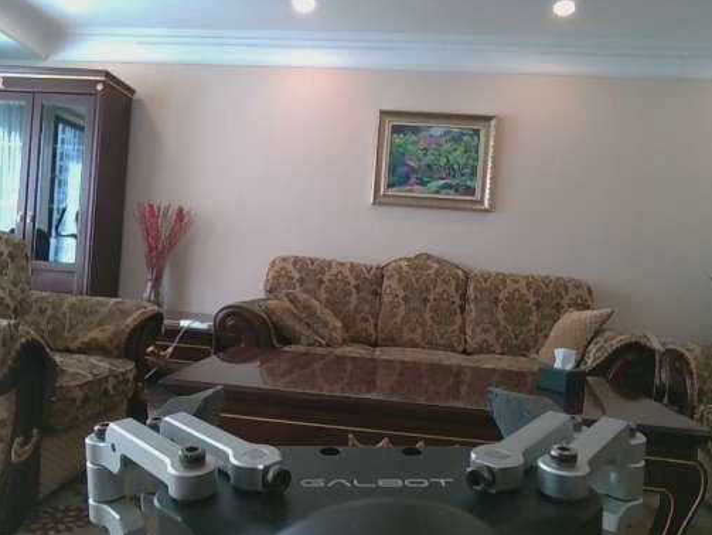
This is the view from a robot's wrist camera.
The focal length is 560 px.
How much distance separates the camera from the spot at pixel 457,371? A rough figure will do. Use a full sentence. The estimated depth of the spot at pixel 457,371 from the camera is 2.4 m.
need distance the table @ 431,394 to the spot at pixel 75,319
A rough figure will do. Use a full sentence. The vector from the table @ 431,394 to the spot at pixel 75,319 has a length of 1.6 m.
Given 3 m, is the table @ 431,394 nearer the camera than that? yes
which one closer to camera, the spot at pixel 538,71 or the spot at pixel 75,319? Use a full sentence. From the camera's viewpoint, the closer of the spot at pixel 538,71 and the spot at pixel 75,319 is the spot at pixel 75,319.
For this image, determine the depth of the spot at pixel 592,108. A rough figure will do. Use a full sentence. Along the camera's viewing axis, the spot at pixel 592,108 is 3.7 m out.
